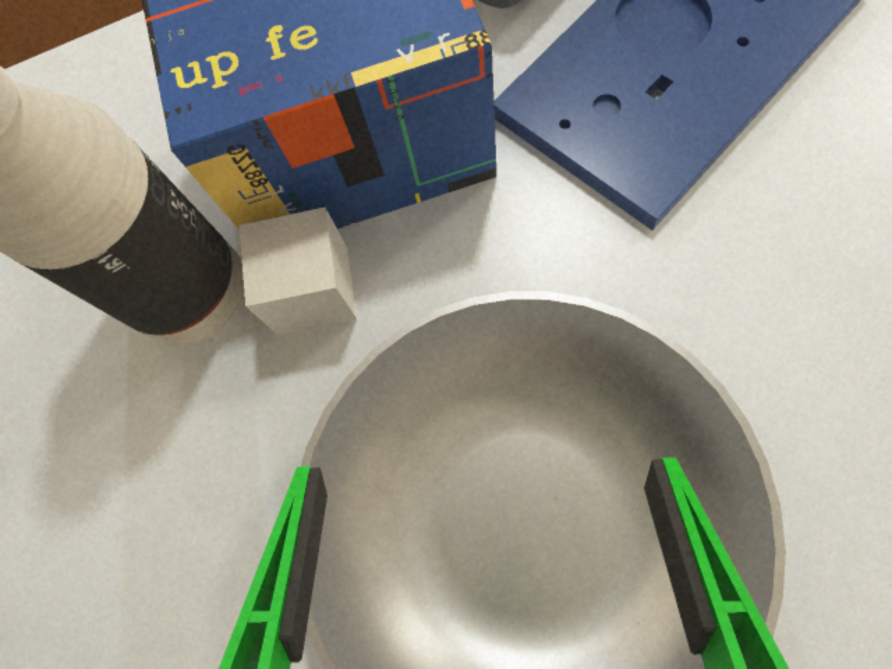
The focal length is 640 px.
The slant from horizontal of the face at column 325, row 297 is 89°.
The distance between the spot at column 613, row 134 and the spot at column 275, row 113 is 14.7 cm.
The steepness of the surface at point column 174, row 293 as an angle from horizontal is 90°.
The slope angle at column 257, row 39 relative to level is 0°.
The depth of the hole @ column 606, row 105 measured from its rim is 0.3 cm.
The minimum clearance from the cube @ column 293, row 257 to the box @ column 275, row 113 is 0.5 cm.
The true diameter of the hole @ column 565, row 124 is 0.5 cm.
